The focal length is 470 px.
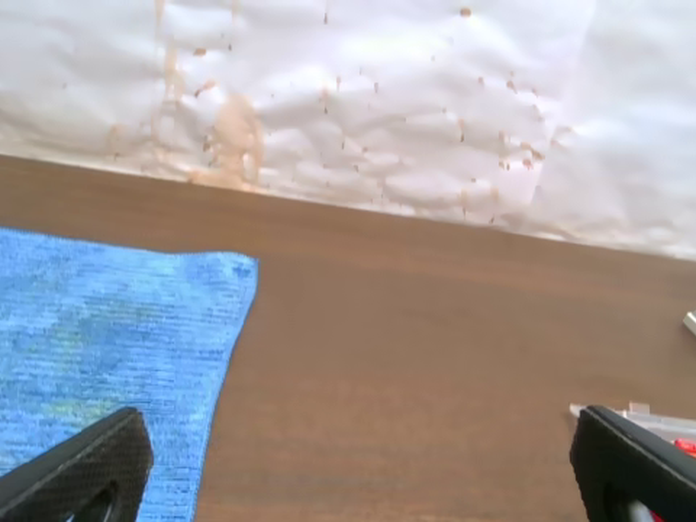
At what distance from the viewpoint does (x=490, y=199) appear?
0.627 metres

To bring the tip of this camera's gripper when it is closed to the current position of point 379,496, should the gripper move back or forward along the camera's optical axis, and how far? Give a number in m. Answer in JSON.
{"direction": "forward", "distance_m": 0.177}

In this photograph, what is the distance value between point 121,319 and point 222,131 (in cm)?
31.0

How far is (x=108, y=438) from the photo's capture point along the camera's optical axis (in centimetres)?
8.6

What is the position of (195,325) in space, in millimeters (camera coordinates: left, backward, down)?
(121, -372, 51)

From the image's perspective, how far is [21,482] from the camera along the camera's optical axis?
0.069 m

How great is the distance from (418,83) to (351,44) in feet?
0.298

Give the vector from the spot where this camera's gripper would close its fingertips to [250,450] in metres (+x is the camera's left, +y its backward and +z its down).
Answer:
(0.060, -0.189, 0.079)

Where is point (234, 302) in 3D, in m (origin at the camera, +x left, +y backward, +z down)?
(0.097, -0.404, 0.035)

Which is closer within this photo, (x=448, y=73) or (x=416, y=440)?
(x=416, y=440)

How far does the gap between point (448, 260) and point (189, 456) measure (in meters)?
0.362

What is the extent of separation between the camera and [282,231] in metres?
0.538

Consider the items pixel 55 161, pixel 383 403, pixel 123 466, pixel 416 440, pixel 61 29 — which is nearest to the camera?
pixel 123 466

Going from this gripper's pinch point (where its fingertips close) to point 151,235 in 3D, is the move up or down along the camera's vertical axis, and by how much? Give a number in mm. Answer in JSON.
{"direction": "up", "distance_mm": 62}

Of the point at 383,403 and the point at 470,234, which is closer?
the point at 383,403

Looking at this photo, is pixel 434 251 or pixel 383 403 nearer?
pixel 383 403

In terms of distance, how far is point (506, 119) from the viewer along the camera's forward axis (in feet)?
1.906

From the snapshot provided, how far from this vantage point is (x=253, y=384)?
33.2 cm

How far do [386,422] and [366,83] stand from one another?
0.405 m

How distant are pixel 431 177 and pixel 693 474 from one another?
57.2 cm

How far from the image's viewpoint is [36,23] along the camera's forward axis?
54.0 centimetres

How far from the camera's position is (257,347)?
0.366 m

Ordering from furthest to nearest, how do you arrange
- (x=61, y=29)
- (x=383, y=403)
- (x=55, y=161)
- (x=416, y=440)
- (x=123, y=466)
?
(x=55, y=161) → (x=61, y=29) → (x=383, y=403) → (x=416, y=440) → (x=123, y=466)

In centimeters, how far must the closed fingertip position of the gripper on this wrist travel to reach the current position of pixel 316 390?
24.8

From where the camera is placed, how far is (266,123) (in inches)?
23.13

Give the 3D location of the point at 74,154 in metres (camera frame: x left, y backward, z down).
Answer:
(0.353, -0.606, -0.138)

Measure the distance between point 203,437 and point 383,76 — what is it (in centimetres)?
44.7
